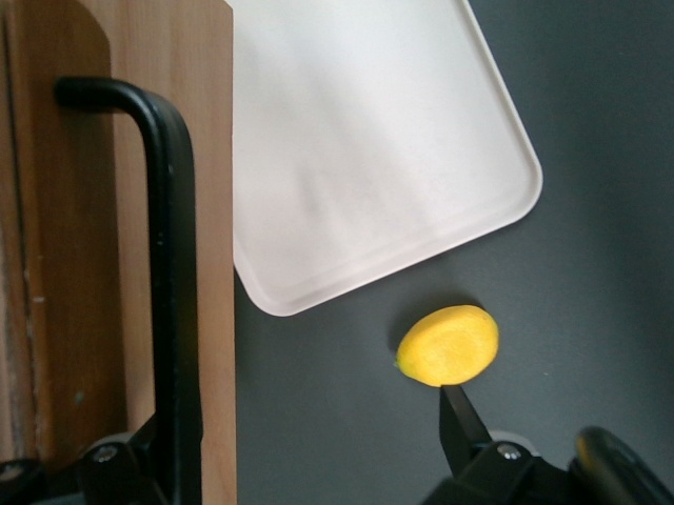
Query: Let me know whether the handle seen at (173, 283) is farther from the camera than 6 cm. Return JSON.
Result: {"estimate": true}
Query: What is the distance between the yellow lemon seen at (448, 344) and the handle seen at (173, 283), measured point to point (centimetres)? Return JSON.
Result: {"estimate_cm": 25.7}
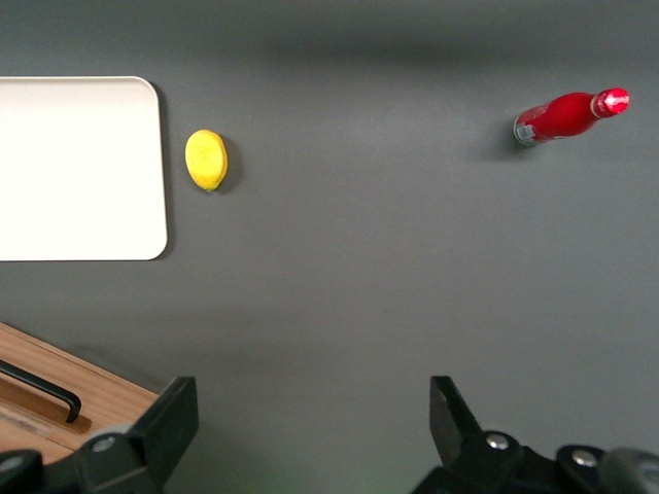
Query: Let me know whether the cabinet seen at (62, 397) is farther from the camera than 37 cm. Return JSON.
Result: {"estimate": true}
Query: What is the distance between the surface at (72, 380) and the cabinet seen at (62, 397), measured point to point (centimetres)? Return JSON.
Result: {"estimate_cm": 8.7}
